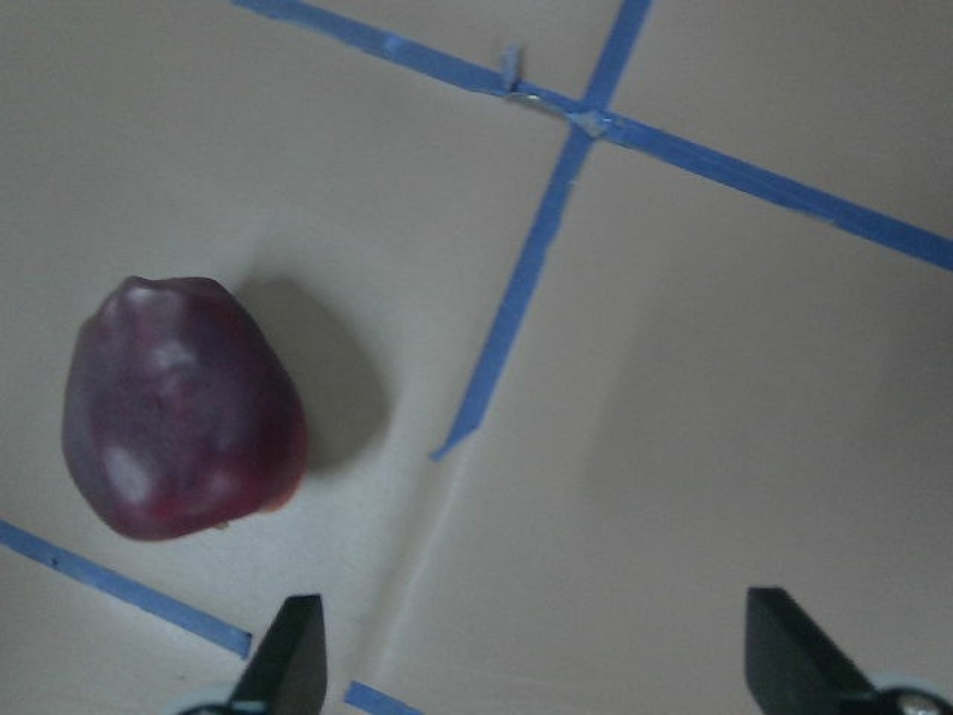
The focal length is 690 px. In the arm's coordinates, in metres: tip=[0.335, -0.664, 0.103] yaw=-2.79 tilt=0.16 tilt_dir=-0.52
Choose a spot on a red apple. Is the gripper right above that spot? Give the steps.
Red apple: at (186, 431)
Spot straight below the gripper: (540, 514)
Error right in the picture ≈ -0.111 m
Error up in the picture ≈ 0.037 m
Picture right, in the arm's axes = (cos(yaw), sin(yaw)) = (cos(-2.79), sin(-2.79)) = (-0.939, -0.344)
Picture up, in the arm's axes = (-sin(yaw), cos(yaw)) = (0.344, -0.939)
Move = error right * picture right + error up * picture up = -0.111 * (-0.939, -0.344) + 0.037 * (0.344, -0.939) = (0.117, 0.003) m
Target = tip + move = (0.335, -0.664) + (0.117, 0.003) = (0.452, -0.661) m
Length of the move = sqrt(0.117^2 + 0.003^2) = 0.117 m
Lined up (within 0.02 m)? 0.117 >= 0.02, so no
